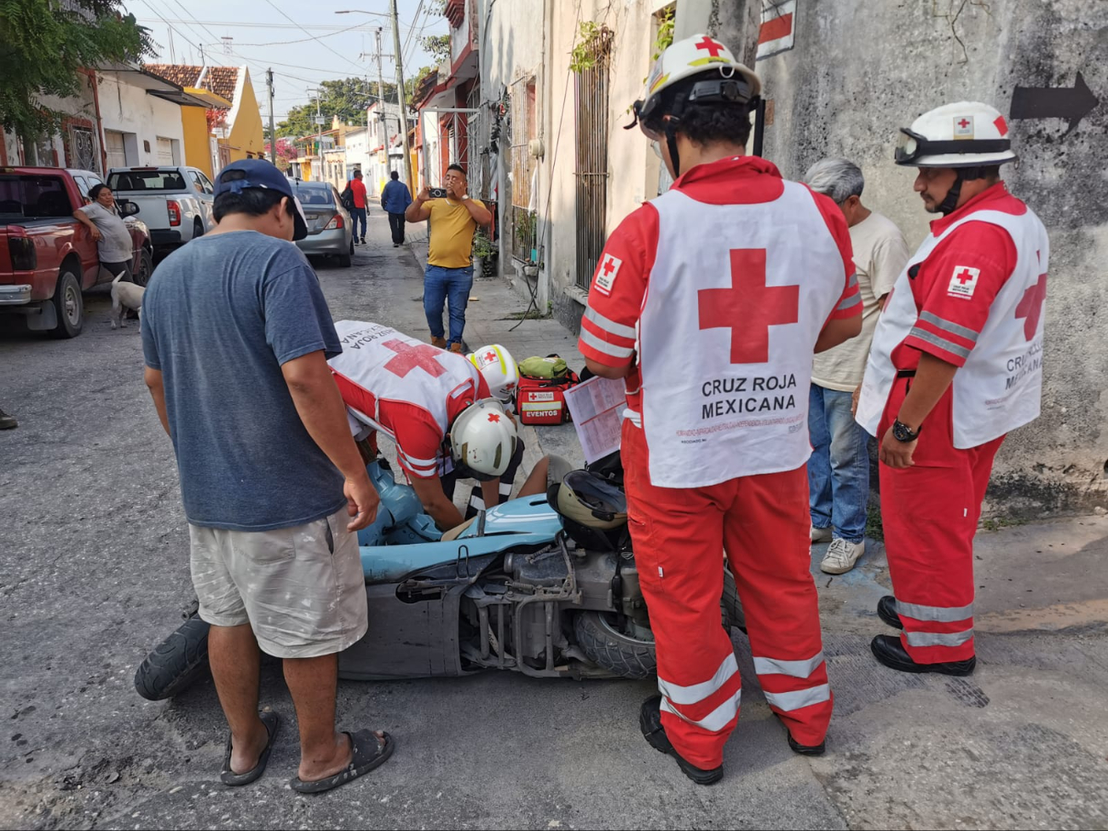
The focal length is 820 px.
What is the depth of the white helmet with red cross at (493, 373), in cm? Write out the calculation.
Endpoints: (477, 349), (510, 401)
Real size ≈ 28.3 cm
Apparent size = √((510 - 477)² + (401 - 349)²) = 62 px
Distance from the camera = focal length · real size / apparent size = 820 · 28.3 / 62 = 374.3 cm
